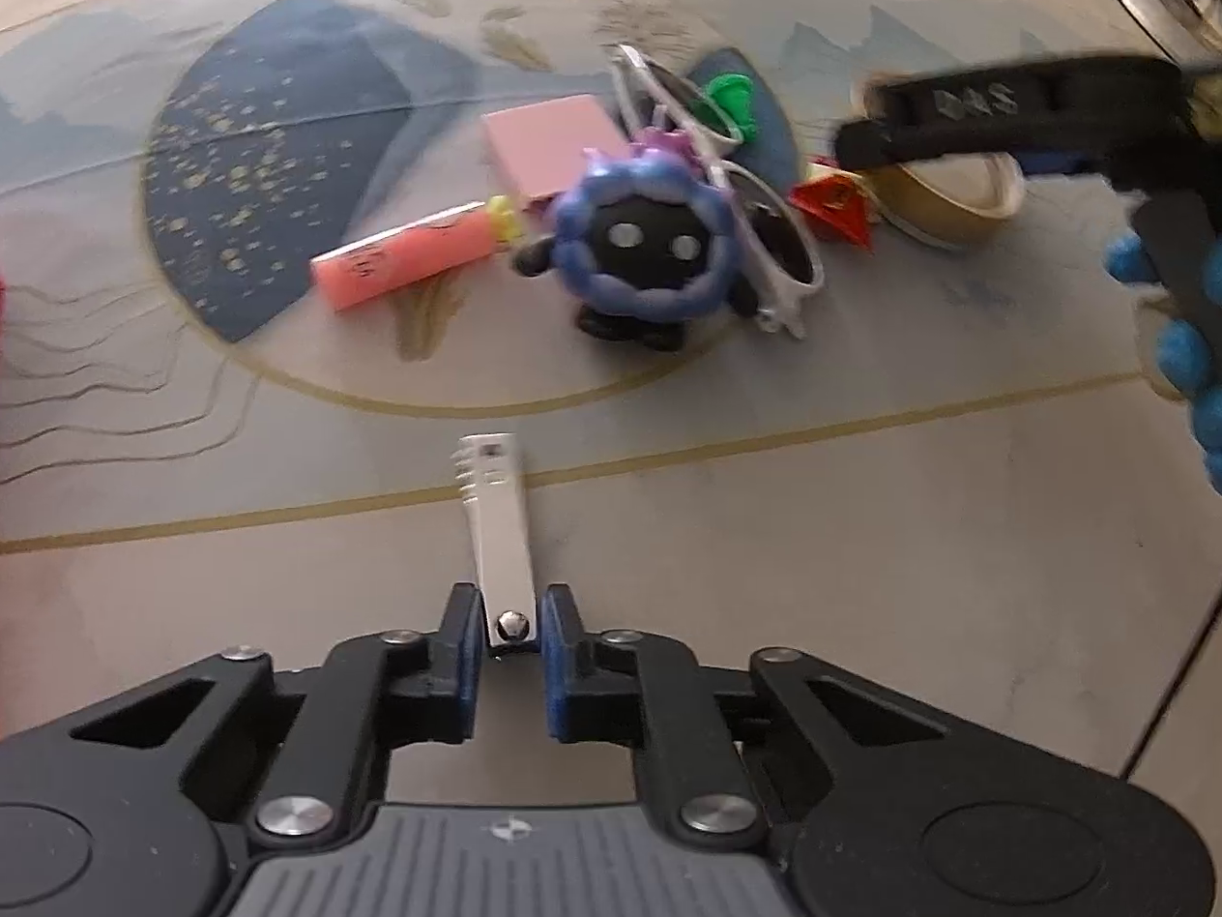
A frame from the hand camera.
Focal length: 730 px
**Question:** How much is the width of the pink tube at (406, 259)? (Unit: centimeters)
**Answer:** 1.7 centimeters.

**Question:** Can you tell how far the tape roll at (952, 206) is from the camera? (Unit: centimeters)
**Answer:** 20.9 centimeters.

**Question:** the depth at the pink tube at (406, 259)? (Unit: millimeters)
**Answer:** 199 millimeters.

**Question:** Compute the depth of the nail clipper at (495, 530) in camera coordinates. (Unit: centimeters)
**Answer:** 17.4 centimeters.

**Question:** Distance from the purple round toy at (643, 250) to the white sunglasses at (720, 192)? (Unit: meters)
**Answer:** 0.029 meters.

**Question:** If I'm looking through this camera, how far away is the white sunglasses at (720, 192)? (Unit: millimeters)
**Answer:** 174 millimeters.

